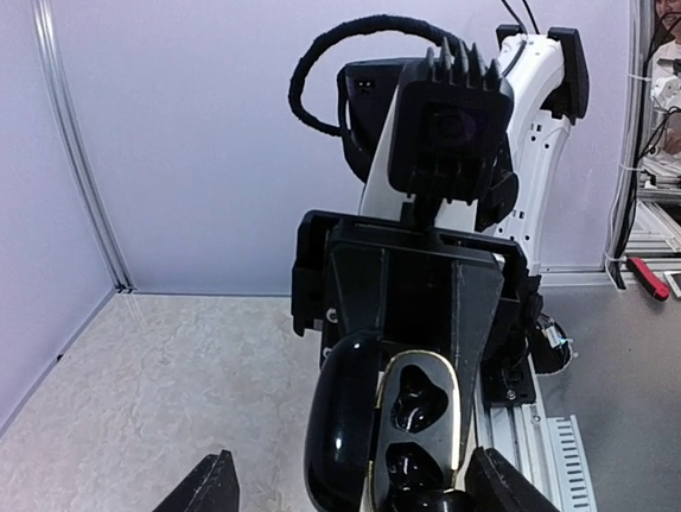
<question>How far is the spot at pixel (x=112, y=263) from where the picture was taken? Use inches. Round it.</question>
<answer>34 in</answer>
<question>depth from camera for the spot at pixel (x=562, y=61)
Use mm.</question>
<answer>366 mm</answer>
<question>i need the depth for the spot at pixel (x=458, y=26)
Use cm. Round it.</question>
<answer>53 cm</answer>
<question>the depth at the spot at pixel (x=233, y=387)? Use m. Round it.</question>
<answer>0.56 m</answer>
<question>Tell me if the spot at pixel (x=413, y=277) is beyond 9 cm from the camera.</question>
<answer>yep</answer>
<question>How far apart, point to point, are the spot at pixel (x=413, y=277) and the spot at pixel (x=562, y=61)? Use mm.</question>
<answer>361 mm</answer>
